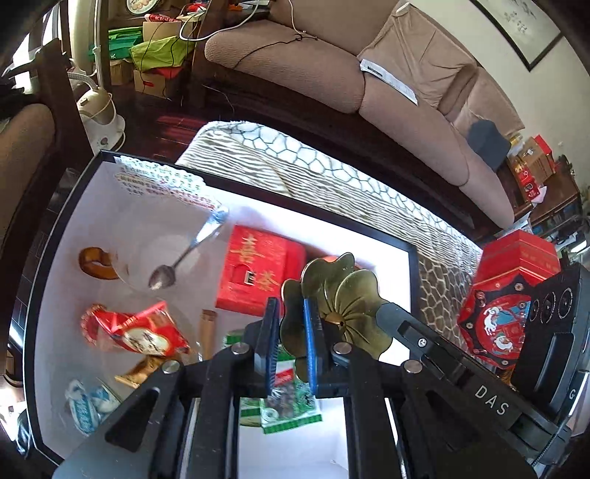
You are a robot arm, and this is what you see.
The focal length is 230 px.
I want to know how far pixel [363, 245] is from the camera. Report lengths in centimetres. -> 21.7
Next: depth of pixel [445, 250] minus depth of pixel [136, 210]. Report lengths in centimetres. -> 22.0
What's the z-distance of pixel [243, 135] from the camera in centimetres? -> 30.4
